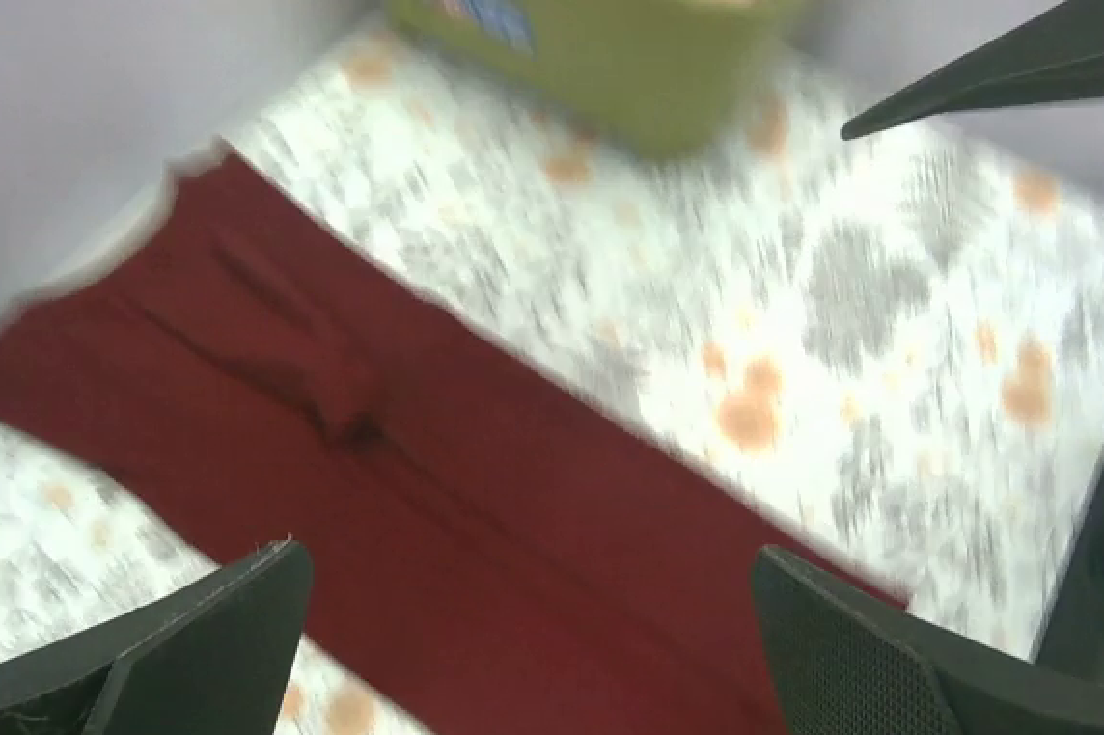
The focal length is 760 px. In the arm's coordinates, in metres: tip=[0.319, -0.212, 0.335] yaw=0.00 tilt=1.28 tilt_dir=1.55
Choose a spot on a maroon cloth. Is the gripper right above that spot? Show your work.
Maroon cloth: pixel (531, 577)
Spot straight below the gripper: (491, 714)
Offset right in the picture ~ 0.024 m
Offset up in the picture ~ 0.084 m
Picture right, in the arm's axes = (cos(yaw), sin(yaw)) = (cos(0.00), sin(0.00)) = (1.000, 0.000)
Picture up, in the arm's axes = (-sin(yaw), cos(yaw)) = (0.000, 1.000)
Move = offset right * picture right + offset up * picture up = 0.024 * (1.000, 0.000) + 0.084 * (0.000, 1.000) = (0.024, 0.084) m
Goal = tip + move = (0.319, -0.212) + (0.024, 0.084) = (0.343, -0.128) m
Length of the move = sqrt(0.024**2 + 0.084**2) = 0.087 m
Lined up (within 0.02 m)? 0.087 >= 0.02, so no
